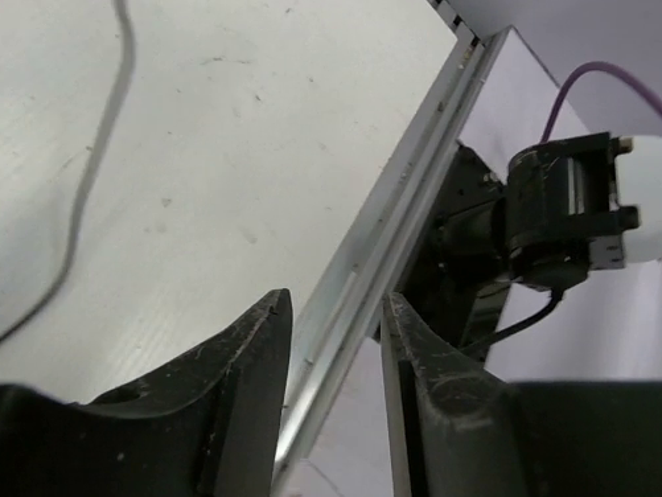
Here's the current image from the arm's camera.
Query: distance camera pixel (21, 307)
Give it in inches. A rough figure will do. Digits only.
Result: 10
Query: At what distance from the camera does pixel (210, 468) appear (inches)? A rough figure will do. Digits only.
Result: 3
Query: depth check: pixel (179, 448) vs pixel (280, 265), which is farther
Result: pixel (280, 265)
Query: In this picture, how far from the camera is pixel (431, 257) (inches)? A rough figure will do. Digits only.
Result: 16
